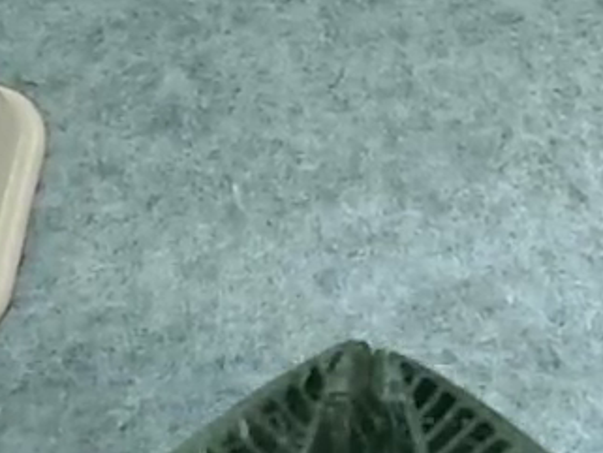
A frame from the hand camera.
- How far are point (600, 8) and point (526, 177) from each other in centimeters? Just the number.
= 5.7
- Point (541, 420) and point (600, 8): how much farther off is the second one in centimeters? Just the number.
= 4.1
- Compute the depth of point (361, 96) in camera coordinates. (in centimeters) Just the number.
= 22.2
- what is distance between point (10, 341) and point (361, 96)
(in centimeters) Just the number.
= 10.2
